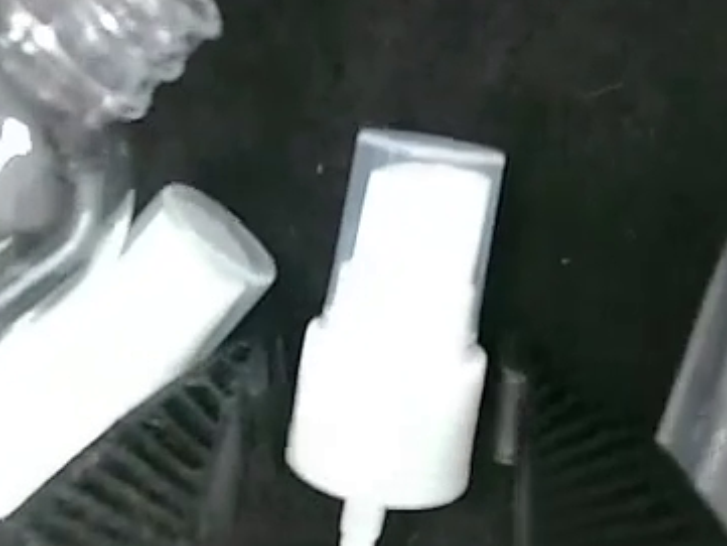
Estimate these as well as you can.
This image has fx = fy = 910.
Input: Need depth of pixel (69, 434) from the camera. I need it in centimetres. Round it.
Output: 12 centimetres
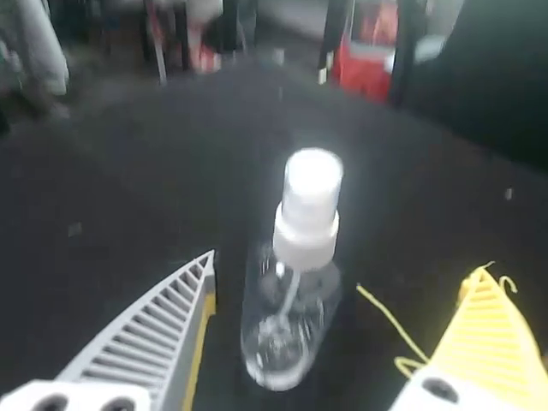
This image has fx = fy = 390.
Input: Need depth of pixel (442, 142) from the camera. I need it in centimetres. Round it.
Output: 40 centimetres
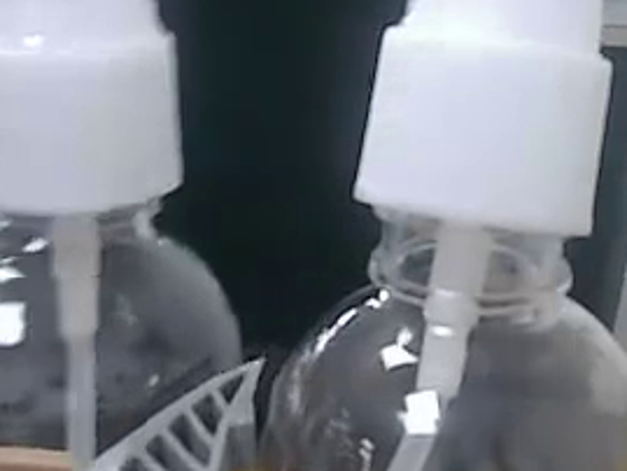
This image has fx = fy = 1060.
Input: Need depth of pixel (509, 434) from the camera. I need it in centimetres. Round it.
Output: 11 centimetres
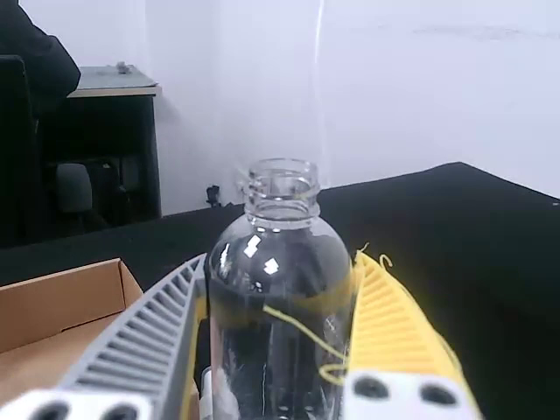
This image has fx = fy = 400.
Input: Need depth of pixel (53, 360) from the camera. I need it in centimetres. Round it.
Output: 31 centimetres
